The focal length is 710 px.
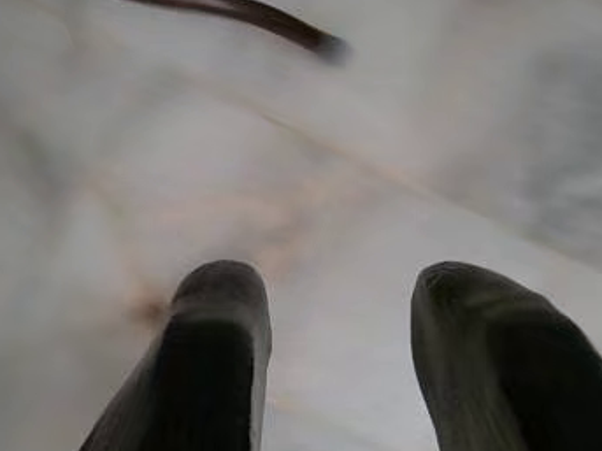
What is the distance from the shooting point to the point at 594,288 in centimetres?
64.9

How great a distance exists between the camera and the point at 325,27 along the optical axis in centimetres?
75.1

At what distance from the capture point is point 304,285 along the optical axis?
2.116 ft

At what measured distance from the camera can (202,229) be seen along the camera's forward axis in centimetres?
66.0

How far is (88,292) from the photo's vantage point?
643 mm

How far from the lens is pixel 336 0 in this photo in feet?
2.507

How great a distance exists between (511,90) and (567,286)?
8.45 inches

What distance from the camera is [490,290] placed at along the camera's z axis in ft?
0.277

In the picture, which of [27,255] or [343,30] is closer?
[27,255]

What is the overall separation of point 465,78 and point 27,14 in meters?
0.477

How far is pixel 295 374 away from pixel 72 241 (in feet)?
0.812

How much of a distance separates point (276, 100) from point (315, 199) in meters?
0.113

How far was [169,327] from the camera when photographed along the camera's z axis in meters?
0.072

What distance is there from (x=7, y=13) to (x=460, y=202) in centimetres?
52.7

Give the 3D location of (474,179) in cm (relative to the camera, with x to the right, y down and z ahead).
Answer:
(16.4, -4.3, 68.9)

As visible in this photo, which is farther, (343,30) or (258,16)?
(343,30)

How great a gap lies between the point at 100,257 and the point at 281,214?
0.175 metres

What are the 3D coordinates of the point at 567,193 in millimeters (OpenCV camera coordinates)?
(249, -29, 687)

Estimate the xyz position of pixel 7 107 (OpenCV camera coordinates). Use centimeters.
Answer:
(-31.1, -12.5, 72.7)

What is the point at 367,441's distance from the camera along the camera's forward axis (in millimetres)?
604

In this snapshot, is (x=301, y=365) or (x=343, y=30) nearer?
(x=301, y=365)
